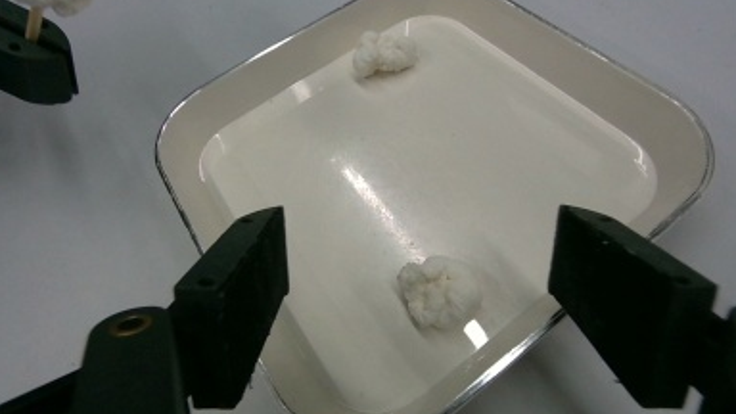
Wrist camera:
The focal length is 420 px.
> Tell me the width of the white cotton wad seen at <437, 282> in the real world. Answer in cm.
2.2 cm
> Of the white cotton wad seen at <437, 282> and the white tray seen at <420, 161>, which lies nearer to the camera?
The white cotton wad
